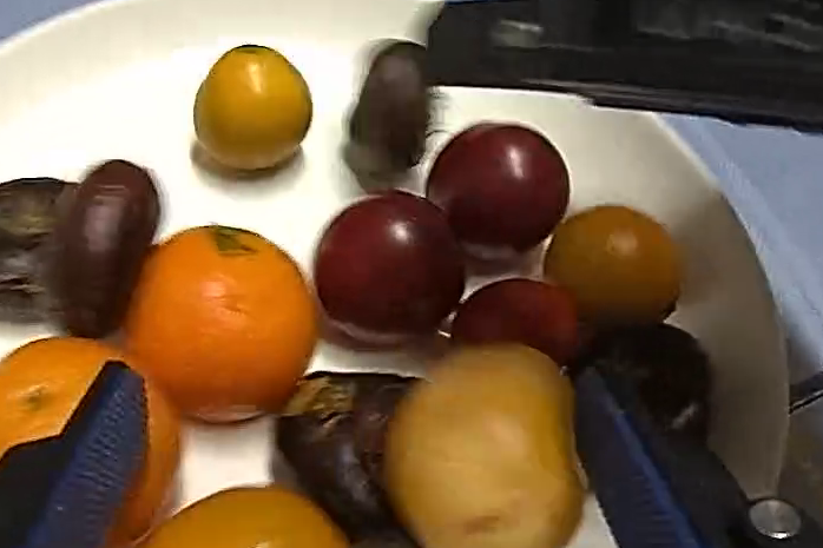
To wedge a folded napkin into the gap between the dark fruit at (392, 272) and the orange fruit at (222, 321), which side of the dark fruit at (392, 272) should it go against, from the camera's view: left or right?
left
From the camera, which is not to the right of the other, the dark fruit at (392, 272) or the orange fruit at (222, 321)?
the orange fruit
